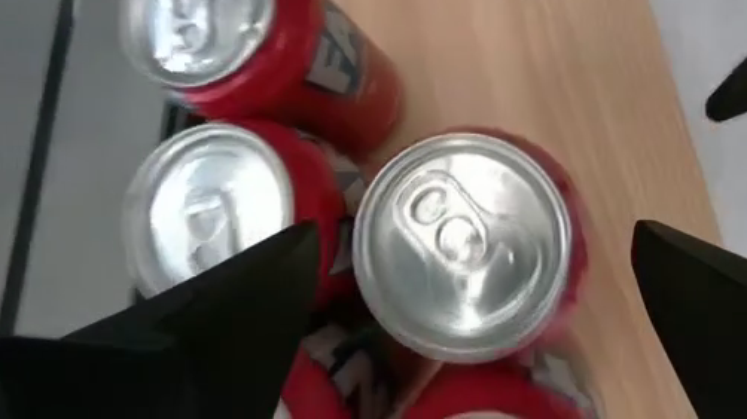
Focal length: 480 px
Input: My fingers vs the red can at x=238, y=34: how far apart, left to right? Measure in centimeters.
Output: It's 6.6 cm to the left.
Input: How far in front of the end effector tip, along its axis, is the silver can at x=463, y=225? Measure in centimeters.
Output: 0.8 cm forward.
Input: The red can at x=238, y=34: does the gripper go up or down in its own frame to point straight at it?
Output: Move up.
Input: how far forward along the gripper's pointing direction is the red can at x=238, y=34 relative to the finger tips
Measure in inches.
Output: 1.9 in ahead.
